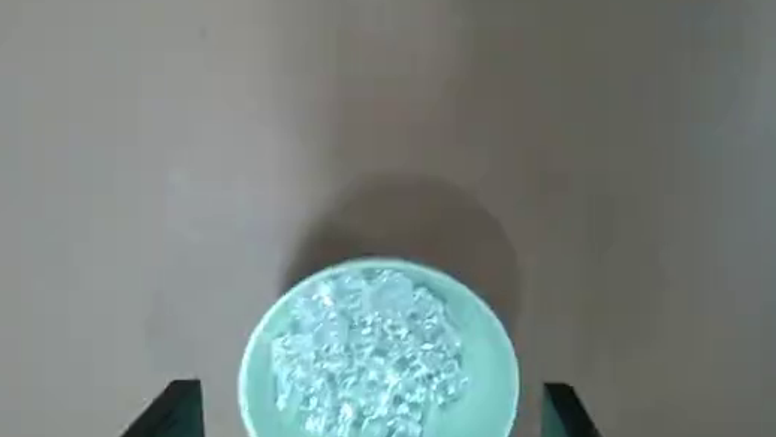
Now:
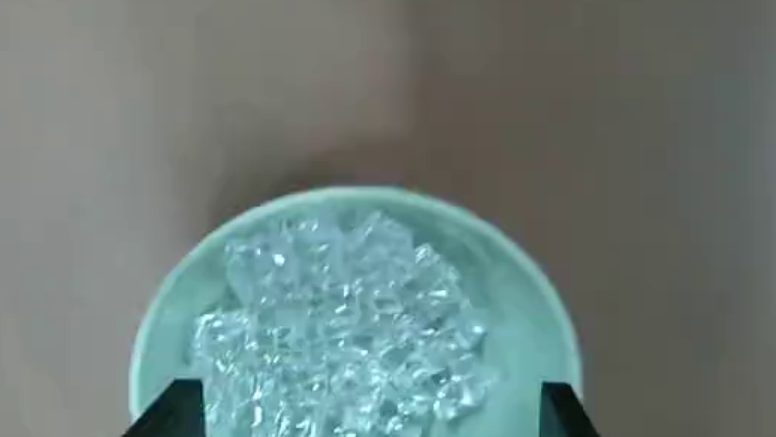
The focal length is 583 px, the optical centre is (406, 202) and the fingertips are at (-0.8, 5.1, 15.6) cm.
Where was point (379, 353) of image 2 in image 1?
[392, 361]
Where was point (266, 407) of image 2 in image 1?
[318, 398]
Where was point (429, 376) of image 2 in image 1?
[426, 375]
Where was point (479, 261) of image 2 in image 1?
[456, 300]
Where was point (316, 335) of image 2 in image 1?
[350, 349]
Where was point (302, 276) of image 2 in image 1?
[342, 311]
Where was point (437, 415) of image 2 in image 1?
[432, 401]
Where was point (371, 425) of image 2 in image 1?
[387, 409]
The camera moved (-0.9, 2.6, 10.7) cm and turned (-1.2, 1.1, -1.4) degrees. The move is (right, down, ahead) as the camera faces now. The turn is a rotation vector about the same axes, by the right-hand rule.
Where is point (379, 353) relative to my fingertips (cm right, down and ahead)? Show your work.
In image 1: (392, 361)
Lens distortion: small
Corrected for the turn = (392, 361) rotated by (1.2, -1.1, 1.4) degrees = (377, 348)
Shift in y = 348 − 353 = -5 px, too small to triangulate
Estimated depth ≈ 20.8 cm
Right of the camera = (x − centre x) × depth ÷ focal length = (379 − 406) × 20.8 ÷ 583 = -1.0 cm
Down from the camera = (y − centre y) × depth ÷ focal length = (353 − 202) × 20.8 ÷ 583 = 5.4 cm
From the fingertips = (right, down, depth) − fingertips = (-1.0, 5.4, 20.8) − (-0.8, 5.1, 15.6) = (-0.2, 0.3, 5.2) cm
Is that point where the fingertips would close? no
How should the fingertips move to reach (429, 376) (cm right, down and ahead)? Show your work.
In image 1: (426, 375)
Lens distortion: small, but there's too little parallax to triangulate reliably
Estimated depth ≈ 20.9 cm
Right of the camera = (x − centre x) × depth ÷ focal length = (429 − 406) × 20.9 ÷ 583 = 0.8 cm
Down from the camera = (y − centre y) × depth ÷ focal length = (376 − 202) × 20.9 ÷ 583 = 6.2 cm
From the fingertips = (right, down, depth) − fingertips = (0.8, 6.2, 20.9) − (-0.8, 5.1, 15.6) = (1.6, 1.1, 5.3) cm
Is that point where the fingertips would close? no
